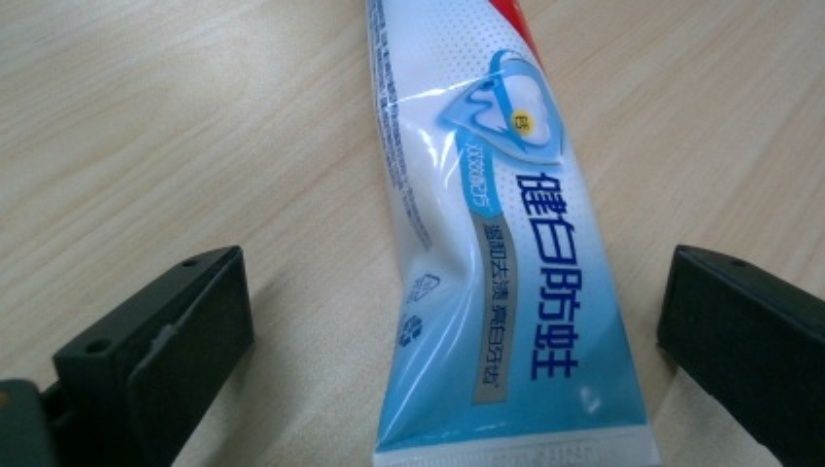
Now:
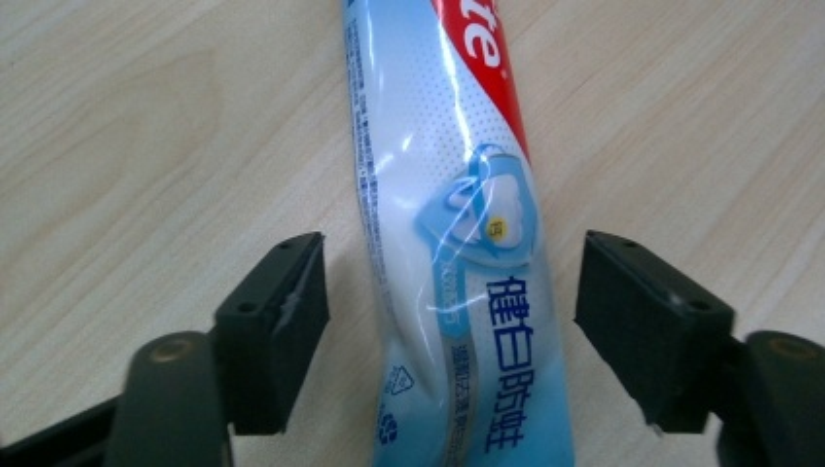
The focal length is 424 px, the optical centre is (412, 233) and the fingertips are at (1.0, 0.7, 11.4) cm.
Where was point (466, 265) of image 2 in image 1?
[493, 152]
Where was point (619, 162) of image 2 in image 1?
[640, 115]
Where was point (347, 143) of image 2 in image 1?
[366, 100]
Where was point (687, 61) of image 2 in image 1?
[690, 36]
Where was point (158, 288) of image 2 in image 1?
[162, 229]
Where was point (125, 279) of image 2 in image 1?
[129, 220]
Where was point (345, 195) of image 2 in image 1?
[364, 142]
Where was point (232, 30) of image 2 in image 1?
[266, 22]
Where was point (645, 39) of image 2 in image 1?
[645, 22]
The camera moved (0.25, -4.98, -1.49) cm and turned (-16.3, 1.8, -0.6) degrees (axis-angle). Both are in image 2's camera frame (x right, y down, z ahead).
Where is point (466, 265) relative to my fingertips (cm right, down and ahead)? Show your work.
Same point in image 1: (493, 152)
Lens distortion: small
With the camera's turn undone = (493, 152) rotated by (16.3, -1.8, 0.6) degrees = (488, 18)
Disparity in y = 18 - 265 = -247 px
Pixels from centre = 18 - 233 = -215 px
Depth = (focal length * move down - pixels from centre * move ahead) / disparity = (424 * (-4.98) - (-215) * (-1.49)) / (-247) = (-2111.52 - 320.35) / (-247) = -2431.87 / (-247) = 9.8 cm
Right of the camera = (x - centre x) * depth / focal length = (466 - 412) * 9.8 / 424 = 1.2 cm
Down from the camera = (y - centre y) * depth / focal length = (265 - 233) * 9.8 / 424 = 0.7 cm
Offset = (right, down, depth) - fingertips = (1.2, 0.7, 9.8) - (1.0, 0.7, 11.4) = (0.2, 0.0, -1.6) cm
Between the fingers? yes
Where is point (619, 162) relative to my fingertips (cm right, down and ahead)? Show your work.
Same point in image 1: (640, 115)
Lens distortion: small
With the camera's turn undone = (640, 115) rotated by (16.3, -1.8, 0.6) degrees = (654, -24)
Disparity in y = -24 - 162 = -186 px
Pixels from centre = -24 - 233 = -257 px
Depth = (focal length * move down - pixels from centre * move ahead) / disparity = (424 * (-4.98) - (-257) * (-1.49)) / (-186) = (-2111.52 - 382.93) / (-186) = -2494.45 / (-186) = 13.4 cm
Right of the camera = (x - centre x) * depth / focal length = (619 - 412) * 13.4 / 424 = 6.5 cm
Down from the camera = (y - centre y) * depth / focal length = (162 - 233) * 13.4 / 424 = -2.2 cm
Offset = (right, down, depth) - fingertips = (6.5, -2.2, 13.4) - (1.0, 0.7, 11.4) = (5.5, -2.9, 2.0) cm
Between the fingers? no
